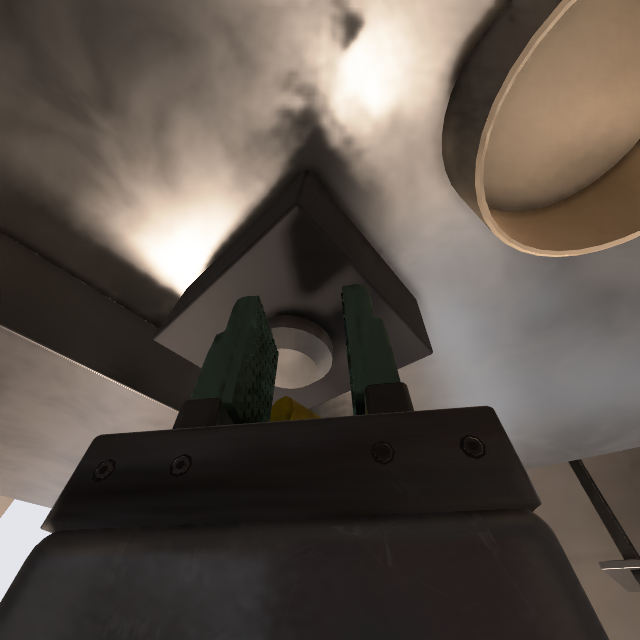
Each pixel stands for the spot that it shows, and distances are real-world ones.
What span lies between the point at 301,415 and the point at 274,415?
15mm

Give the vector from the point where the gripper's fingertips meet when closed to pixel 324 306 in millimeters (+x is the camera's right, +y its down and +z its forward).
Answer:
(8, -9, 24)

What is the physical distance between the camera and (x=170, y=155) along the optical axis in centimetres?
16.0

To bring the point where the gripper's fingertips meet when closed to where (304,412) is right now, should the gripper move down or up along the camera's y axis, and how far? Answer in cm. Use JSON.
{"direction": "down", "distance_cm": 4.5}

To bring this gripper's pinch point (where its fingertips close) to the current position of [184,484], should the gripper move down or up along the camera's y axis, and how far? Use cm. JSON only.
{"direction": "down", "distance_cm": 3.2}

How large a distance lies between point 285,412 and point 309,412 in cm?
1.4

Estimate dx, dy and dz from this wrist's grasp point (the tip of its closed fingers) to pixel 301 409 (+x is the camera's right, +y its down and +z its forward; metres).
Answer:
(-0.003, 0.043, 0.012)

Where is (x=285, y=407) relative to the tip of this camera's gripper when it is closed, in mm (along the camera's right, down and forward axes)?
(-11, 42, 11)

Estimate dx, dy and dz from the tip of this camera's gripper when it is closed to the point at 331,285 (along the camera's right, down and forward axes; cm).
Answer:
(1.2, -1.9, 1.4)

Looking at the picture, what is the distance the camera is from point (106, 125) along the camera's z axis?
0.152 m

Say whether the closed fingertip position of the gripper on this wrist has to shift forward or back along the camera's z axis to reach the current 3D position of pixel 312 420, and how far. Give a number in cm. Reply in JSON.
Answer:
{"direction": "back", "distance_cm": 6.5}

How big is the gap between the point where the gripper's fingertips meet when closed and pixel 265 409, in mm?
42

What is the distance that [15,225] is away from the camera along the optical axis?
0.635 feet

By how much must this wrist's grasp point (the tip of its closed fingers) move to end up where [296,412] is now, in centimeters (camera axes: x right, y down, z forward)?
(-0.5, 4.3, 0.7)

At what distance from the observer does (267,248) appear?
13.4cm

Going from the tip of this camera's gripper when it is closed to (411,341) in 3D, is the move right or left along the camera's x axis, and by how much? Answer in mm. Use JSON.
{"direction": "right", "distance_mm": 60}

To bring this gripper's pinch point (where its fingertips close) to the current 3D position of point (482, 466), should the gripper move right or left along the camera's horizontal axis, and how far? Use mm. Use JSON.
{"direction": "right", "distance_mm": 37}

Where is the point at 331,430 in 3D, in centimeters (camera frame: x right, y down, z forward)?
(0.3, 2.4, 6.4)

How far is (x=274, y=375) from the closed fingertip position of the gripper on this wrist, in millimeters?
28
